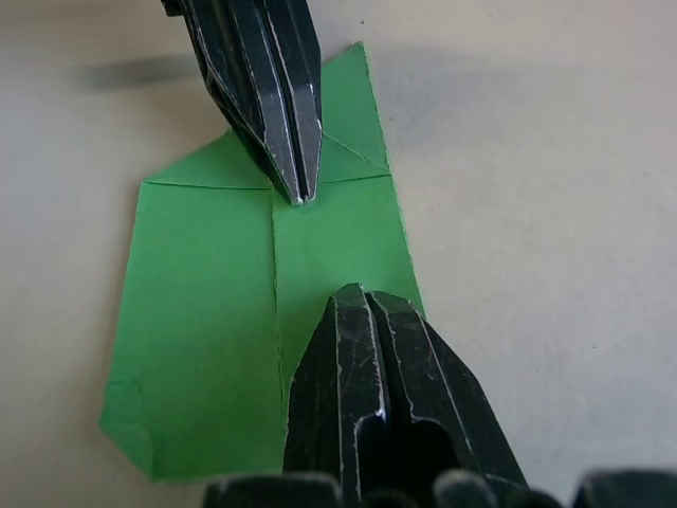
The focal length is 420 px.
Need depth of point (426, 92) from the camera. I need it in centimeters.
14.6 cm

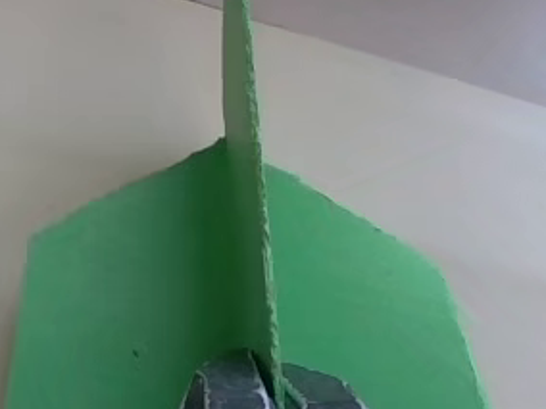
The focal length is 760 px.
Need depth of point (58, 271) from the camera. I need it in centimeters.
11.5 cm

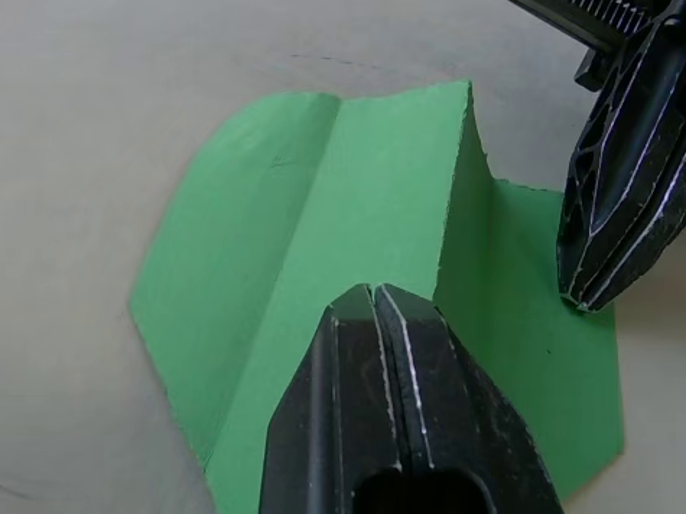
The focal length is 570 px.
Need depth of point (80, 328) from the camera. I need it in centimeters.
12.7 cm

